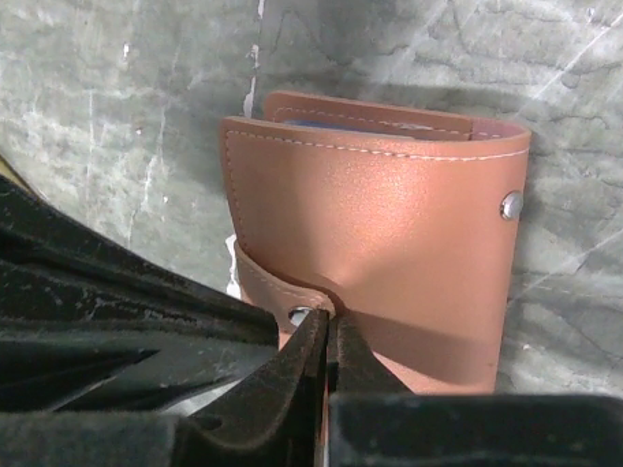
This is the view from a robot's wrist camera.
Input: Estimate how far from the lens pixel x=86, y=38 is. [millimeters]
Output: Depth: 182 mm.
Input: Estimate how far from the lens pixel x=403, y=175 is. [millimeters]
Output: Depth: 117 mm.
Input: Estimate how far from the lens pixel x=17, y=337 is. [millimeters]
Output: Depth: 96 mm.
